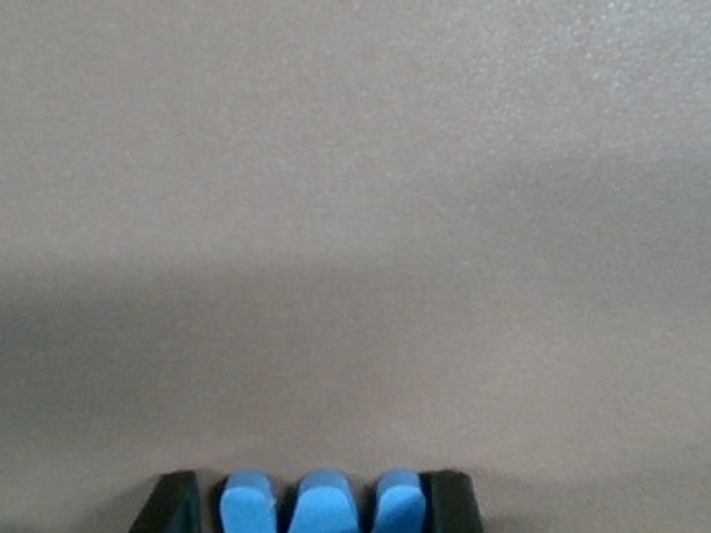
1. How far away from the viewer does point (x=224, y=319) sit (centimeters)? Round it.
approximately 15 centimeters
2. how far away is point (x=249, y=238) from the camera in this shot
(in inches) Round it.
approximately 6 inches
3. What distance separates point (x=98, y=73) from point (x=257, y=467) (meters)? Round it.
approximately 0.08 meters
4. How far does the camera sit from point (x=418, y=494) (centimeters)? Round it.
approximately 15 centimeters
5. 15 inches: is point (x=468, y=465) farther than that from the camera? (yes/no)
no
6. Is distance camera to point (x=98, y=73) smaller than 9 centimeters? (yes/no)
no
